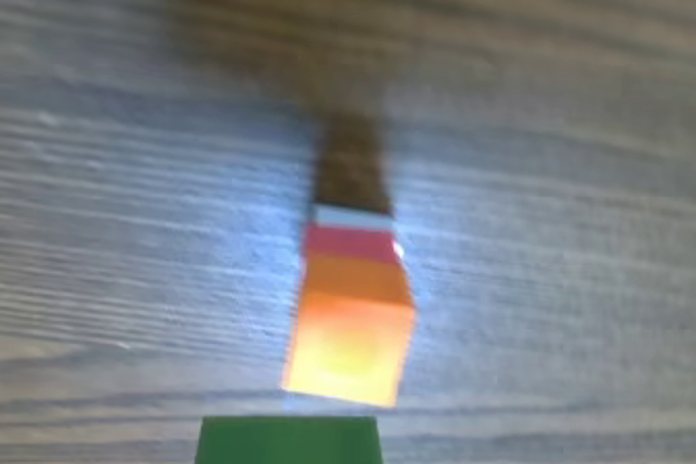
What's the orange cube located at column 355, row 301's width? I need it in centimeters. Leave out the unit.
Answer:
2.7
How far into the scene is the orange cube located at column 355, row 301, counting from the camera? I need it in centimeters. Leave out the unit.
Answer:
15.7
